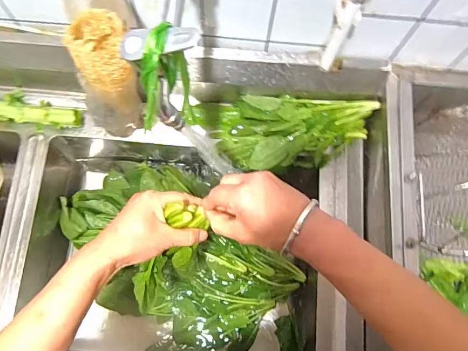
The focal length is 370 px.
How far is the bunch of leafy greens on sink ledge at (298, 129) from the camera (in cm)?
64.9
